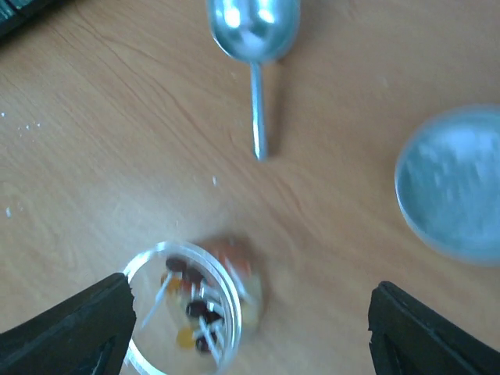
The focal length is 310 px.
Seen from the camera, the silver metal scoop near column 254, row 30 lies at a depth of 0.196 meters.
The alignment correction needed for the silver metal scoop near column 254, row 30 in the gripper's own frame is 0.001 meters to the left and 0.077 meters up.
